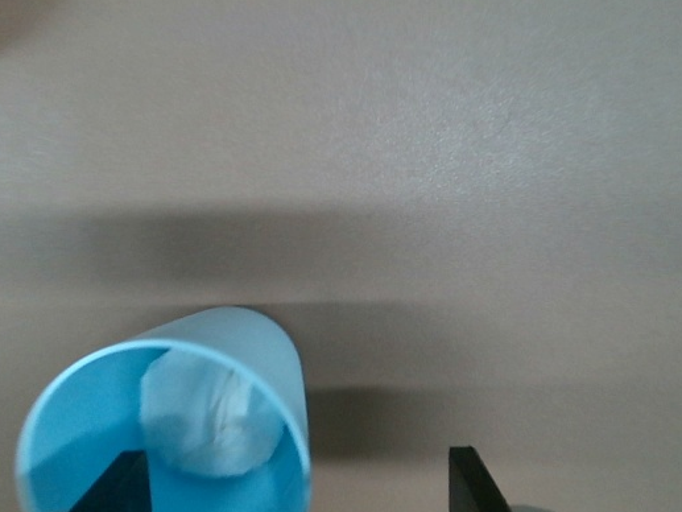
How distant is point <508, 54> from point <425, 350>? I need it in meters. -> approx. 0.116 m
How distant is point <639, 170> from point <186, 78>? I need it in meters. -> approx. 0.173 m
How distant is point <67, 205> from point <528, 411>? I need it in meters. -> approx. 0.202 m
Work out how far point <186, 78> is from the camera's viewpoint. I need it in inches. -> approx. 7.6 in
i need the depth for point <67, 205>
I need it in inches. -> approx. 7.8 in
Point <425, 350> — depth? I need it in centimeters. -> approx. 20.4 cm
